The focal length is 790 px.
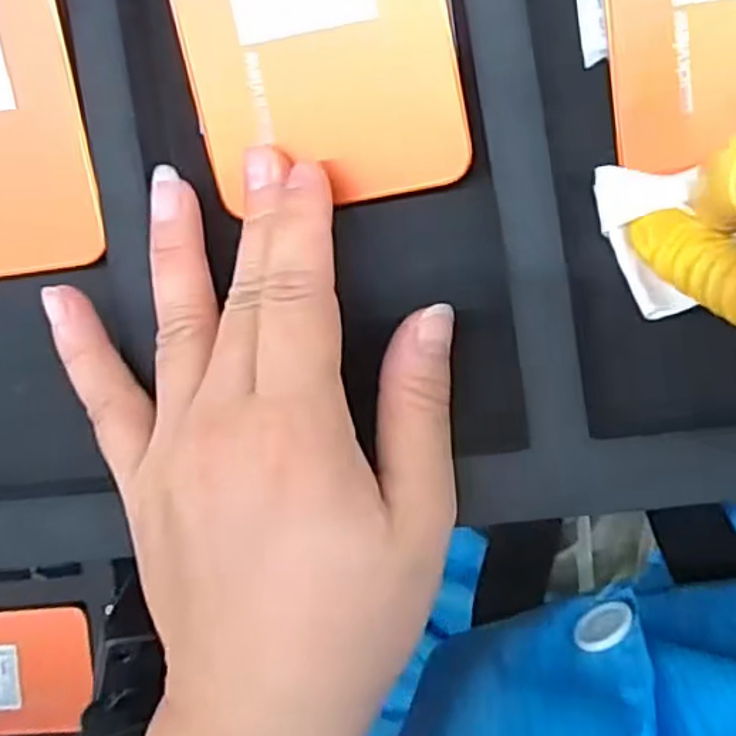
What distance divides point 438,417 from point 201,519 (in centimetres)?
6.5

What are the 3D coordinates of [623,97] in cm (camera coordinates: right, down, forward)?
(7.1, -7.6, 20.8)

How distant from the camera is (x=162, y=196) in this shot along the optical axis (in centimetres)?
22.5

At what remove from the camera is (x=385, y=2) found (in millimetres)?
208

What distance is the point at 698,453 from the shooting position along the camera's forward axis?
21.5 cm

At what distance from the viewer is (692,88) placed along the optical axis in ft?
0.666

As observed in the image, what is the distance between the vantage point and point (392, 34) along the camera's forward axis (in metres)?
0.211

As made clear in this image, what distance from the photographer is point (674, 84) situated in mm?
203

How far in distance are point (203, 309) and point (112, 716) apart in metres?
0.121

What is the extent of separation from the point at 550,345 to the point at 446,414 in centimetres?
3.4

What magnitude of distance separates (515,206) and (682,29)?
66 mm

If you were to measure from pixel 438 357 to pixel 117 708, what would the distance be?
138mm

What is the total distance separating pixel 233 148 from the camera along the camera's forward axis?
0.228 meters

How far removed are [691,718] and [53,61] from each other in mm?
257

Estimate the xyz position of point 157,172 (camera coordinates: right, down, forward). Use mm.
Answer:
(-60, -58, 225)

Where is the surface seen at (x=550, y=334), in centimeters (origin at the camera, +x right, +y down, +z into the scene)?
(5.1, -1.0, 21.5)

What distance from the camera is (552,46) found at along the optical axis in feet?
0.724

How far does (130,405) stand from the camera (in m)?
0.223
